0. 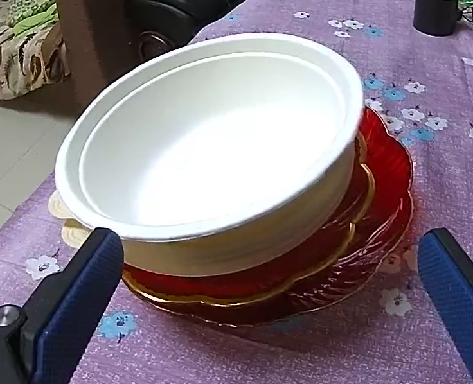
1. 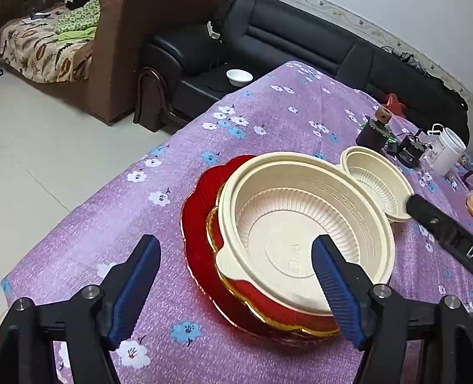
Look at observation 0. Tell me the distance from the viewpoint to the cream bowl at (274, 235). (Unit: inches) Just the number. 5.7
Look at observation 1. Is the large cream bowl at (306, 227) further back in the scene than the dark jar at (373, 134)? no
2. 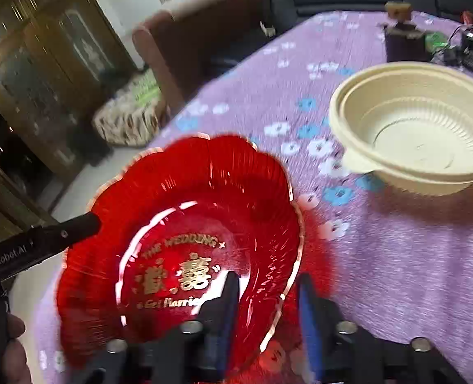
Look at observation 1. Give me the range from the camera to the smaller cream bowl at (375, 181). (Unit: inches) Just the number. 15.6
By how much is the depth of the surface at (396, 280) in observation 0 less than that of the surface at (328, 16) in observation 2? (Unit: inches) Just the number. 10.0
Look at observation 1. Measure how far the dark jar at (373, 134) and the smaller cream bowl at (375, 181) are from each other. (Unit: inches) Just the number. 4.4
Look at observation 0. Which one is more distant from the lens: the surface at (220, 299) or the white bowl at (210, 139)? white bowl at (210, 139)
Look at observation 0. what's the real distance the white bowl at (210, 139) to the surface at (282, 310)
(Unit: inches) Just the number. 4.3
